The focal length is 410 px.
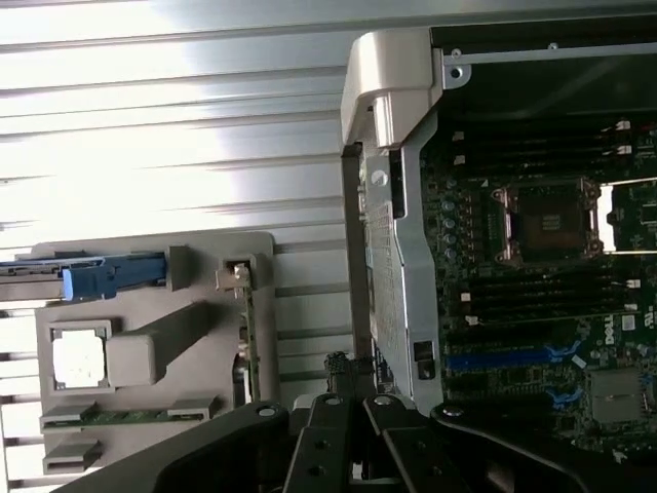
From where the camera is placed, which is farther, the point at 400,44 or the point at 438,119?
the point at 438,119

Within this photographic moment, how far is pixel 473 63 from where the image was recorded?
7.99 inches

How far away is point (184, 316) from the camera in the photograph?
0.31 m

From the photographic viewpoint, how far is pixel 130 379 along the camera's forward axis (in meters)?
0.23

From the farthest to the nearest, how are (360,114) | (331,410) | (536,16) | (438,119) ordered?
(536,16)
(438,119)
(360,114)
(331,410)

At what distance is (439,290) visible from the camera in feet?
1.16

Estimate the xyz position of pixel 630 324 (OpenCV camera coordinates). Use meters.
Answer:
(0.273, 0.065, 0.360)

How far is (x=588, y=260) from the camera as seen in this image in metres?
0.35

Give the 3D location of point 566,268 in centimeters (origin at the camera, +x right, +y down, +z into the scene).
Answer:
(21.1, 1.5, 35.4)

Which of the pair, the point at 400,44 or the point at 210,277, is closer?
the point at 400,44

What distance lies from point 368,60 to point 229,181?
0.658 ft

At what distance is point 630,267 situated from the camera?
0.36 m

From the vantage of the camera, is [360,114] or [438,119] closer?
[360,114]

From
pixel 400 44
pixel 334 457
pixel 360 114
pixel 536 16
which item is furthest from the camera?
pixel 536 16

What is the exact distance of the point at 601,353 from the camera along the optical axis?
1.181ft

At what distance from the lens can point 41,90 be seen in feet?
1.19

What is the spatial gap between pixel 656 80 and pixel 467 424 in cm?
31.3

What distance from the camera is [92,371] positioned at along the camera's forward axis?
350 mm

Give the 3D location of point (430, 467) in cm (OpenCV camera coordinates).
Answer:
(2.0, 4.1, 7.6)

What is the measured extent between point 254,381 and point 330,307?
104 mm

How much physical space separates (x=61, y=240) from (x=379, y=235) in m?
0.30

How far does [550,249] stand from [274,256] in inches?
9.67

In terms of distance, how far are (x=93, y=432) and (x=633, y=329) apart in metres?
0.50
